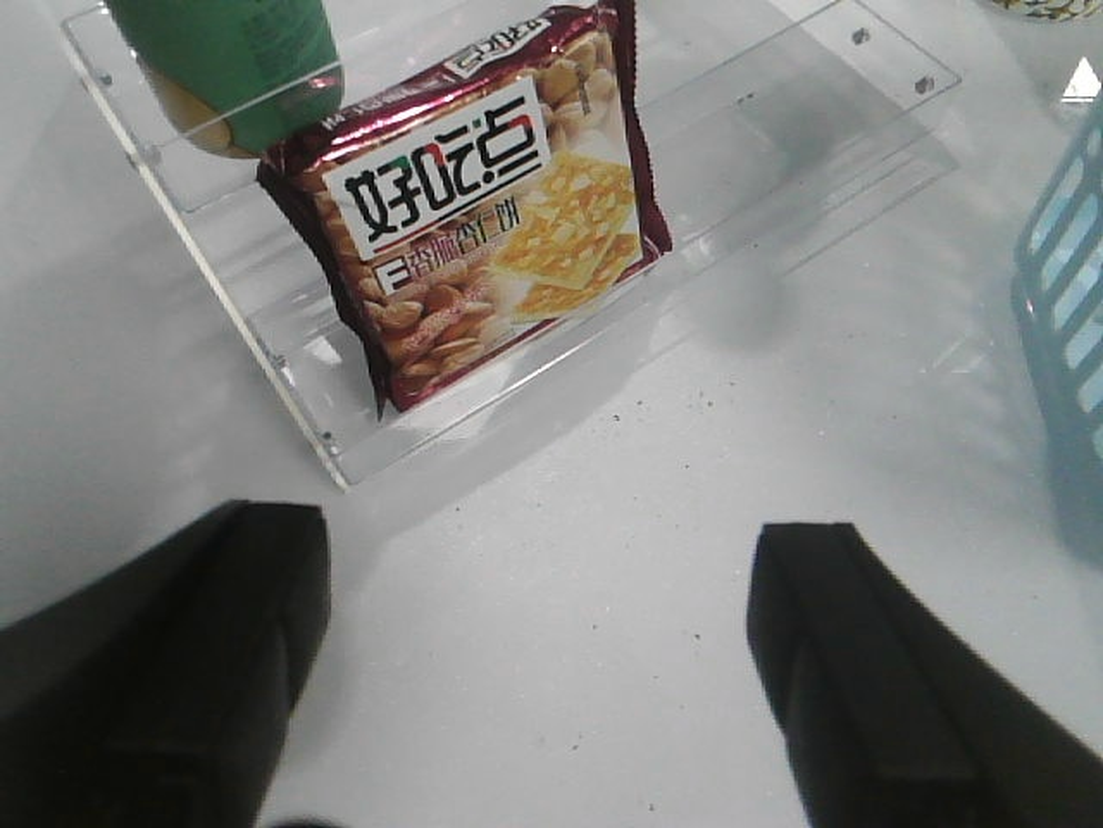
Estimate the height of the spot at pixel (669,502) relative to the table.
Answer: Its height is 0.0 cm.
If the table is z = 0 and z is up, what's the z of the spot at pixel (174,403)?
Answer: Its height is 0.0 cm.
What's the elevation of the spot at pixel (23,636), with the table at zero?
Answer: Its height is 24.4 cm.
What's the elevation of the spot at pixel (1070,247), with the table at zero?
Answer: It's 5.3 cm up.
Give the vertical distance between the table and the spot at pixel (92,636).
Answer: It's 24.4 cm up.
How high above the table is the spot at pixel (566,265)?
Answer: It's 4.5 cm up.
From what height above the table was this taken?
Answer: It's 32.3 cm up.
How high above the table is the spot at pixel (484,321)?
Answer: Its height is 4.1 cm.
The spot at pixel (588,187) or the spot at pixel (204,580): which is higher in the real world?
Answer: The spot at pixel (204,580) is higher.
